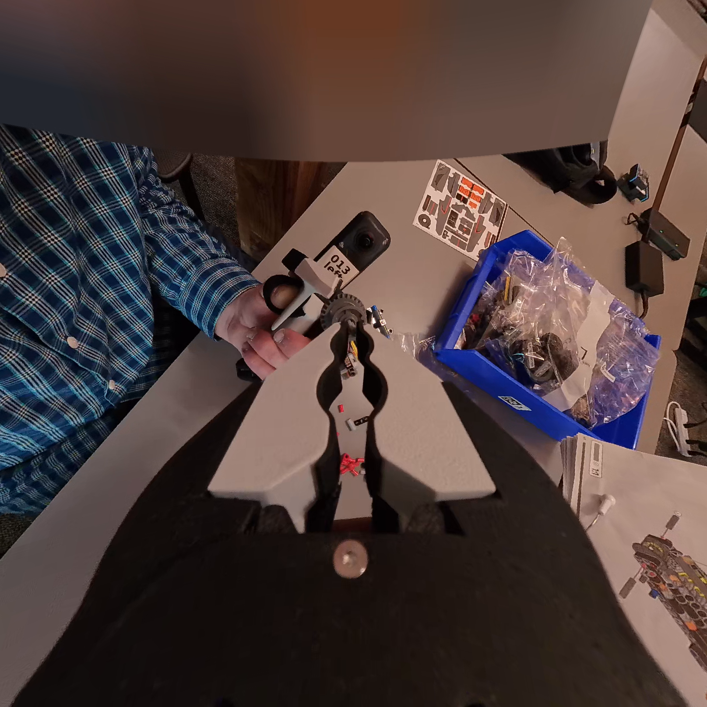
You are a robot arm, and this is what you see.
farther from lens, the dark grey gear located at [341, 310] or pixel [623, 339]:
Pixel [623, 339]
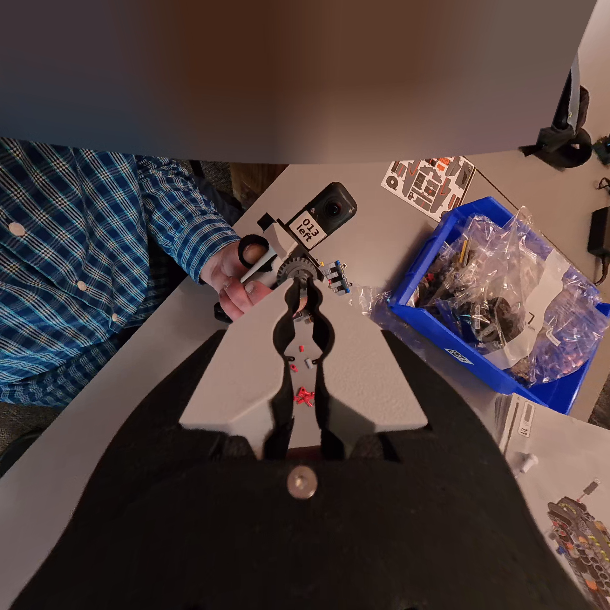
farther from lens, the blue bin located at [429, 316] or the sticker sheet located at [429, 188]:
The sticker sheet
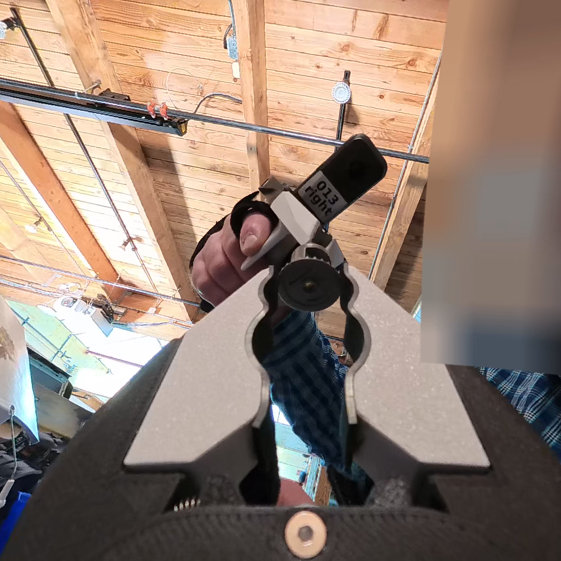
farther from lens, pixel [352, 163] or pixel [221, 413]:
Pixel [352, 163]
